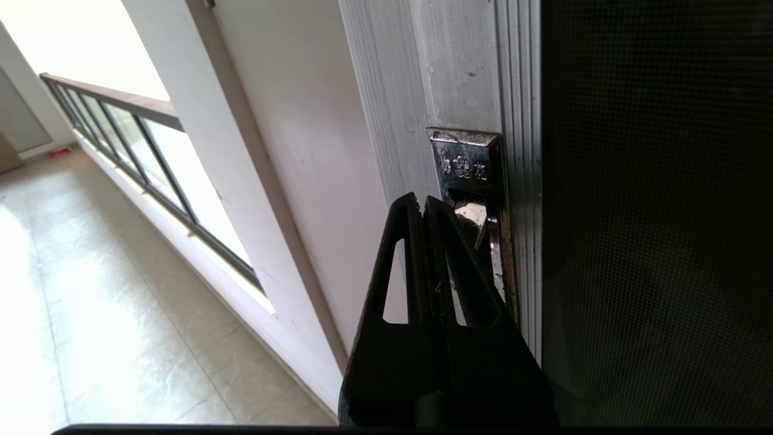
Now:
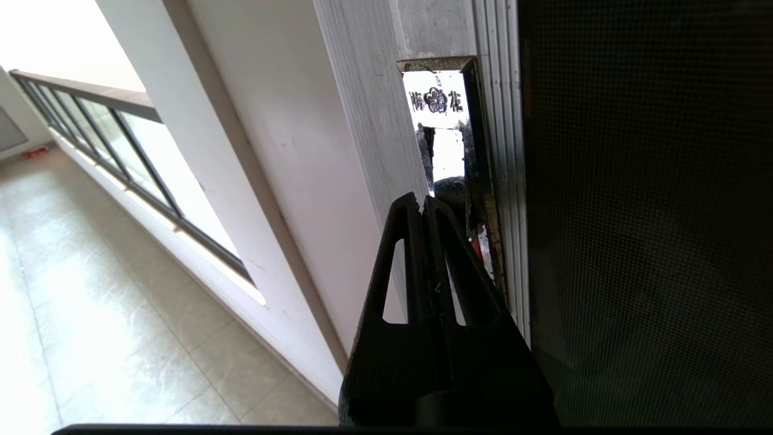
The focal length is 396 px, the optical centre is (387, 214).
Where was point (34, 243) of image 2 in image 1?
[52, 241]
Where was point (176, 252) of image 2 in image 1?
[188, 256]
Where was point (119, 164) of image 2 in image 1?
[138, 168]
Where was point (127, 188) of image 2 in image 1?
[144, 192]
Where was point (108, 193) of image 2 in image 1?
[126, 195]
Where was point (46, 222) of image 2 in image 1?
[65, 220]
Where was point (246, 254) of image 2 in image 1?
[258, 262]
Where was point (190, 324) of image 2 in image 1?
[198, 329]
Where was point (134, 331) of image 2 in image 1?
[144, 333]
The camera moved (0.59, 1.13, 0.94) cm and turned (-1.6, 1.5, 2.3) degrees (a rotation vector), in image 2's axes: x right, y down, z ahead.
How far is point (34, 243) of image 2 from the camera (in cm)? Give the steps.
In image 1: (52, 241)
Lens distortion: small
With the camera's turn undone = (52, 241) rotated by (1.6, -1.5, -2.3) degrees = (36, 244)
Shift in x = 36 - 34 = 2 px, too small to triangulate
Depth ~ 358.5 cm
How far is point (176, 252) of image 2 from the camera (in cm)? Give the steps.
In image 1: (188, 256)
Lens distortion: small
With the camera's turn undone = (188, 256) rotated by (1.6, -1.5, -2.3) degrees = (177, 254)
Shift in y = 254 - 252 = 2 px, too small to triangulate
Depth ~ 254.5 cm
